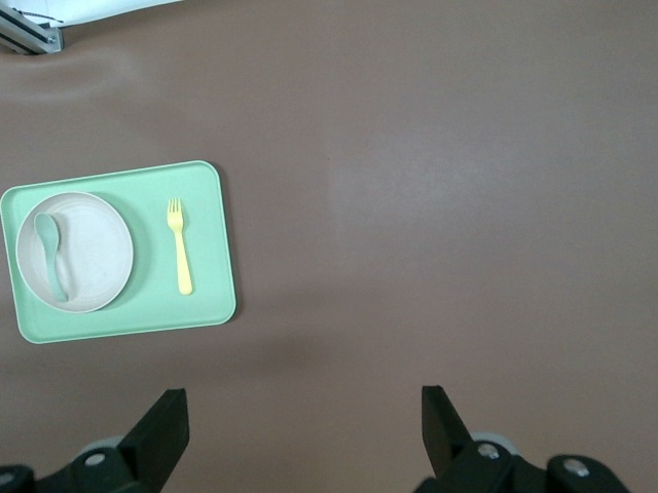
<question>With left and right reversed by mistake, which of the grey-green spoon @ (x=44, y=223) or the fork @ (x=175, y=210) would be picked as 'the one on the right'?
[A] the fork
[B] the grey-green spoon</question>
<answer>B</answer>
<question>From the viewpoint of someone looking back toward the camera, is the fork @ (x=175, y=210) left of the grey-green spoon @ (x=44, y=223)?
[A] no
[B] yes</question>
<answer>B</answer>
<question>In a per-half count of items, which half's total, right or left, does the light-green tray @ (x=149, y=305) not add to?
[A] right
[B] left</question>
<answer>A</answer>
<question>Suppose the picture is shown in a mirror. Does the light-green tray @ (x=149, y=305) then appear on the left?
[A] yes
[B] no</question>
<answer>B</answer>
